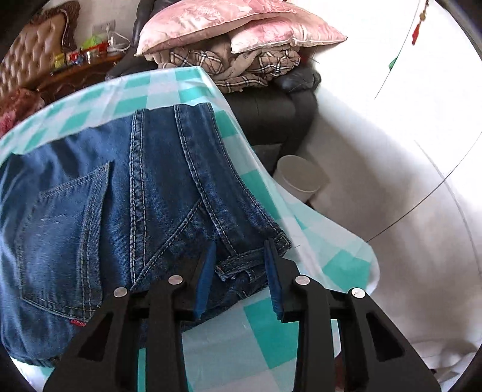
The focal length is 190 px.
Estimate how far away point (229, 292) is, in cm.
10.9
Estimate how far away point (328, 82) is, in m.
0.66
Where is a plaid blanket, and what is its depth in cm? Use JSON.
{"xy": [233, 72], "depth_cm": 56.2}
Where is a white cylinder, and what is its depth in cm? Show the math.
Location: (297, 175)
Edges: (277, 161), (317, 190)
Span in the image = sqrt((317 - 277)^2 + (190 - 161)^2) = 49 px
Physical span: about 24.0 cm
Distance = focal length * physical span / span in the image = 190 * 24.0 / 49 = 93.1 cm
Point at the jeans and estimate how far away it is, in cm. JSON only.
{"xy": [102, 208], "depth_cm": 11.1}
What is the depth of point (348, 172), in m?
0.74
